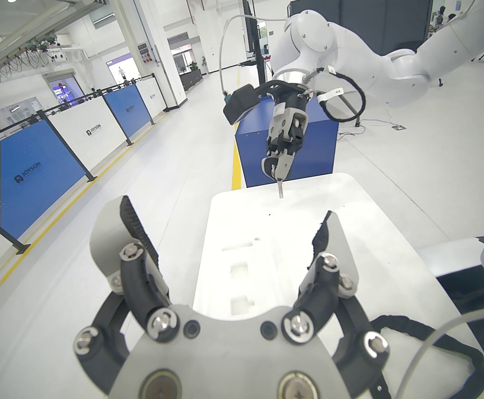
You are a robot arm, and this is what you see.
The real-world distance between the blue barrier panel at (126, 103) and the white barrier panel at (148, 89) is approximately 131.0cm.
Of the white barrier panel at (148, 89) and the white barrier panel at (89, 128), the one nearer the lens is the white barrier panel at (89, 128).
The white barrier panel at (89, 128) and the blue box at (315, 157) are 380.1cm apart.
